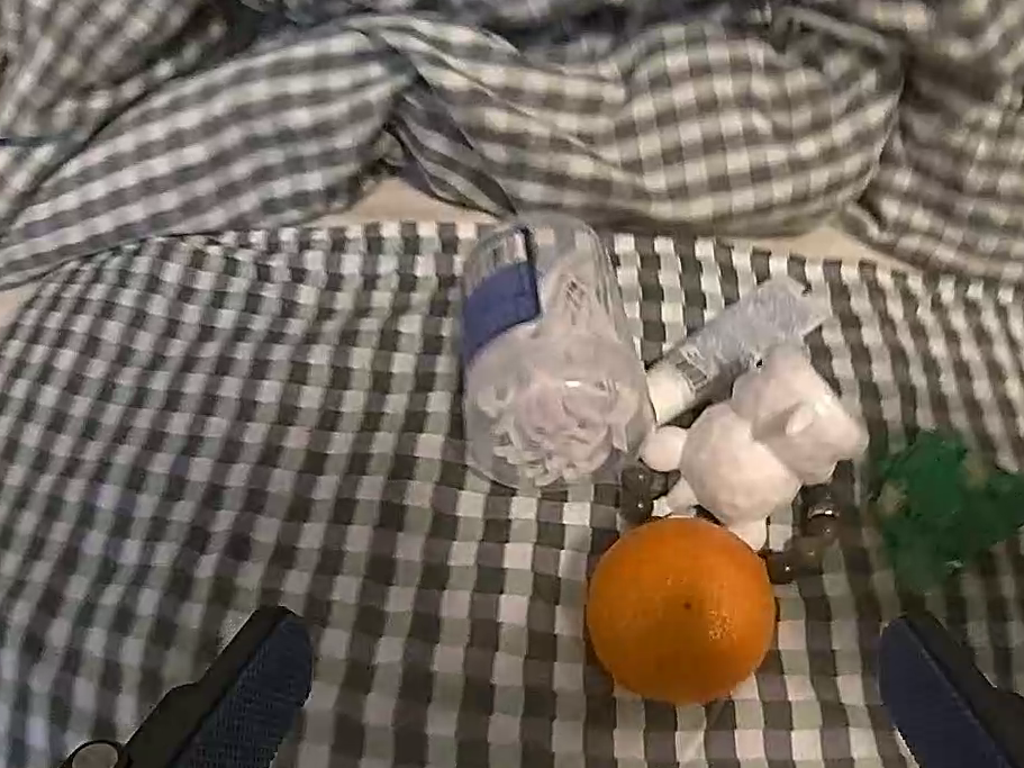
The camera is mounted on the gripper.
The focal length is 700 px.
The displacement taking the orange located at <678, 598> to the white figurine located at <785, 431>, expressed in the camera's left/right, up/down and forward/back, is 3.8 cm right, 4.5 cm up and 3.4 cm forward.
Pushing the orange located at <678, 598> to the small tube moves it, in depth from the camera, farther
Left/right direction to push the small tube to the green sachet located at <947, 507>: right.
